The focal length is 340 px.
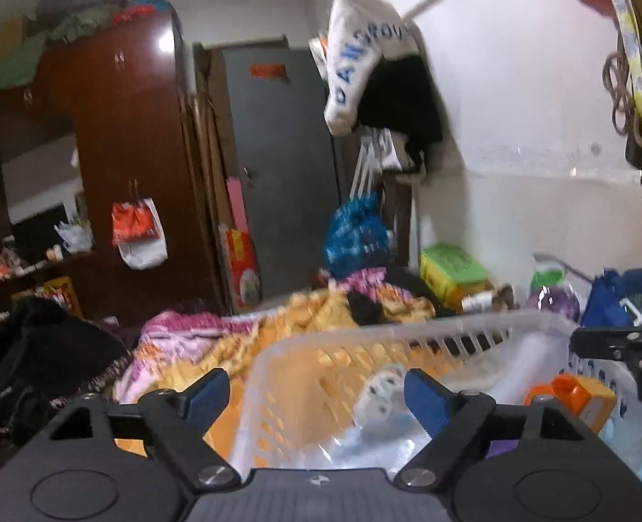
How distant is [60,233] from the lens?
6.594 feet

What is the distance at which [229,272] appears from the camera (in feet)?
8.06

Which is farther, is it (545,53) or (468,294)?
(468,294)

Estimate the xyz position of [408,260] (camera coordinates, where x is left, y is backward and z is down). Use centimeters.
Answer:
(-43.8, -167.9, -0.8)

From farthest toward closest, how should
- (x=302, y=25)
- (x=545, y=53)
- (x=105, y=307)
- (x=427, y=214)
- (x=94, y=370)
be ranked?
1. (x=302, y=25)
2. (x=105, y=307)
3. (x=427, y=214)
4. (x=94, y=370)
5. (x=545, y=53)

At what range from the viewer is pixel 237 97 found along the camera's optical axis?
230.7 cm

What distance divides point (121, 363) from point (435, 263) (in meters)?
1.21

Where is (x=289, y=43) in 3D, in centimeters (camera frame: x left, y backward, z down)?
(25.1, -246.9, -185.2)

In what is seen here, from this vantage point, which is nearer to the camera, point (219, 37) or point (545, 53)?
point (545, 53)

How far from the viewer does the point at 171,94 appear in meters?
1.92

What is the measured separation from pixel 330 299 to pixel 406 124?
70.2cm

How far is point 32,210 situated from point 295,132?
2357 mm

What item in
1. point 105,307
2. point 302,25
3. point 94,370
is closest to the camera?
point 94,370

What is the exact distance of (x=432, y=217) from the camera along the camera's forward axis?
4.794 feet

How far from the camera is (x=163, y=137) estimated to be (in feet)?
6.50

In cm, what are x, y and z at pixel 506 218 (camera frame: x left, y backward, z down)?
(-60.6, -100.5, -15.2)

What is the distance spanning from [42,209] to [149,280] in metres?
1.33

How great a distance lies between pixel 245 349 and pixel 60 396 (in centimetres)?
63.7

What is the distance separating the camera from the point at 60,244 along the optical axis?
2064 millimetres

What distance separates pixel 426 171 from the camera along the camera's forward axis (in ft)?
4.65

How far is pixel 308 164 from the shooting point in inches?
102.45

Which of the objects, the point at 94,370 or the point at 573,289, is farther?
the point at 94,370

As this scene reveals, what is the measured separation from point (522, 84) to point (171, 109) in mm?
2001
